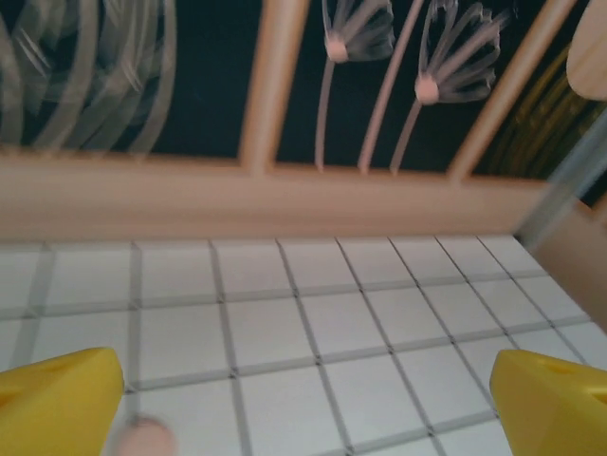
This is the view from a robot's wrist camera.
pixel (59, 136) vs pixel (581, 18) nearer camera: pixel (59, 136)
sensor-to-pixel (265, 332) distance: 17.7in
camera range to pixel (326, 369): 17.1in
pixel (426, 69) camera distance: 19.0in
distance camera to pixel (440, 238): 27.0in
